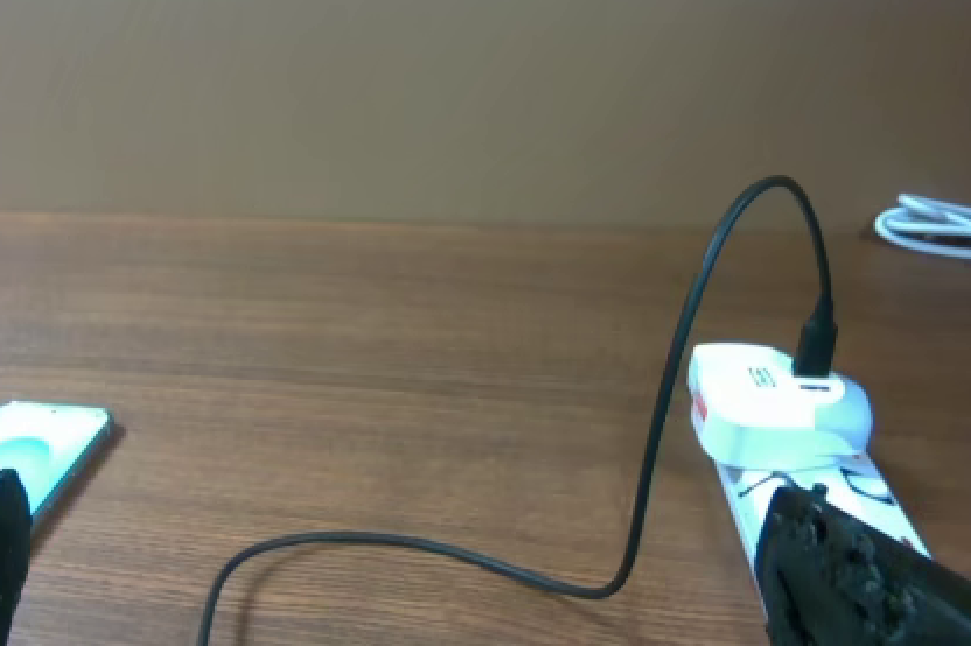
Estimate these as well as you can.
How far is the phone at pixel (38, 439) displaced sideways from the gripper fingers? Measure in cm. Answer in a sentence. Lining my fingers up with the phone at pixel (38, 439) takes a sideways move of 18.3 cm left.
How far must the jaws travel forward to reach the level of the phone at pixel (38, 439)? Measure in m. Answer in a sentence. The along-axis distance from the fingertips to the phone at pixel (38, 439) works out to 0.232 m.
